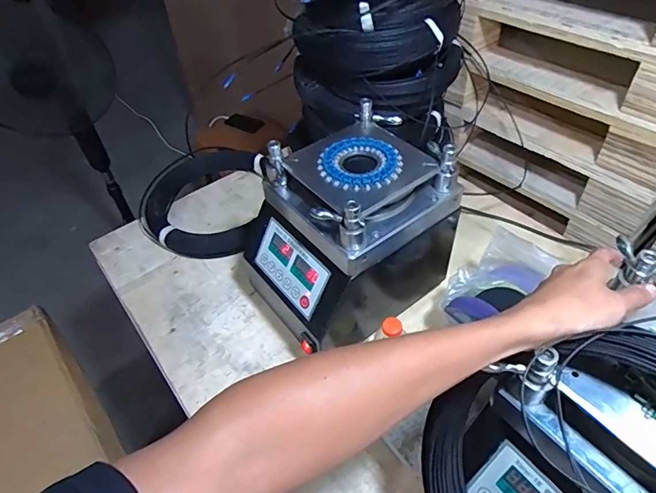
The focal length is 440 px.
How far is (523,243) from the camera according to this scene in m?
0.682

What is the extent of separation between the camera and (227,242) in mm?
886

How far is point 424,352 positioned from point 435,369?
0.017 metres

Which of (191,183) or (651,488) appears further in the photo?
(191,183)

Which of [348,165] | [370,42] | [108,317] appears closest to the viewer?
[348,165]

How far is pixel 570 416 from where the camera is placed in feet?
1.335

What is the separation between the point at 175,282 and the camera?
0.862m

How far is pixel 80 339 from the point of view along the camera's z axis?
1.569m

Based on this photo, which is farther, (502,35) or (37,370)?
(502,35)

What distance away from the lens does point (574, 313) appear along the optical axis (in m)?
0.368

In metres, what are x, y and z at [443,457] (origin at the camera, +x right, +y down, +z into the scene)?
(0.118, 0.215, 0.454)

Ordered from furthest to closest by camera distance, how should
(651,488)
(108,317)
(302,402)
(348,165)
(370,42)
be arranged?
1. (108,317)
2. (370,42)
3. (348,165)
4. (651,488)
5. (302,402)

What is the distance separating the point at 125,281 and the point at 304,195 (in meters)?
0.443

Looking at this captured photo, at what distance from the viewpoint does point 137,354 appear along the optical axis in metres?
1.633

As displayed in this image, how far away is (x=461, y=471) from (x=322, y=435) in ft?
0.888

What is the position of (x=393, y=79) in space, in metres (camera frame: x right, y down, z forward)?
(0.125, -0.316, 0.842)

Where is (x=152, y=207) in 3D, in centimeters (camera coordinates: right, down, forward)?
(-38.0, -8.4, 95.8)

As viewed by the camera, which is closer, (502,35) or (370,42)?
(370,42)

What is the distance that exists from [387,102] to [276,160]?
0.322 m

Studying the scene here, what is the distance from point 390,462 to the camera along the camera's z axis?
611 millimetres

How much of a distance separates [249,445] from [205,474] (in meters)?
0.030

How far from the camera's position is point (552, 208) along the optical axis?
1015mm

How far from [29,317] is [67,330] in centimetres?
69.7
